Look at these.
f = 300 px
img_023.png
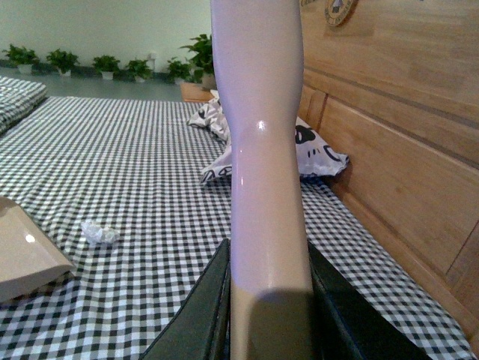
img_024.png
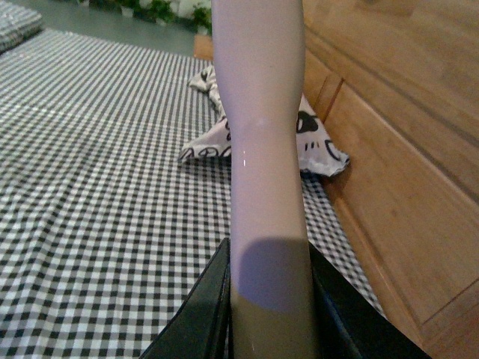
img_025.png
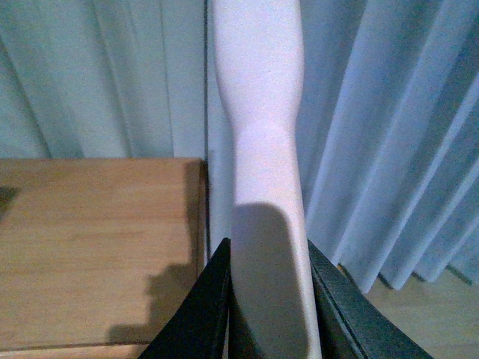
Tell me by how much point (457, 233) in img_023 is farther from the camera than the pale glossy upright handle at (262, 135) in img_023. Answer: 419 mm.
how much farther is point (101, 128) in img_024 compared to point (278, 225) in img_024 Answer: 681 mm.
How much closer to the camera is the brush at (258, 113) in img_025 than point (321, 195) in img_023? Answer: 750 mm.
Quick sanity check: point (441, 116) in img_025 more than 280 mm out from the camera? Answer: Yes.
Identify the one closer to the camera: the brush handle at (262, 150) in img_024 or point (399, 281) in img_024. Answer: The brush handle at (262, 150) in img_024.
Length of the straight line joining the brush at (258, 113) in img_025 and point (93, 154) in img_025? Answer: 637 mm.
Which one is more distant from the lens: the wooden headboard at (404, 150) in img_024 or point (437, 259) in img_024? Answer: The wooden headboard at (404, 150) in img_024.
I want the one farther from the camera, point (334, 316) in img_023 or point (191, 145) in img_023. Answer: Point (191, 145) in img_023.
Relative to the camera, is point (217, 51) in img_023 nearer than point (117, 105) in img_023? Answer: Yes.
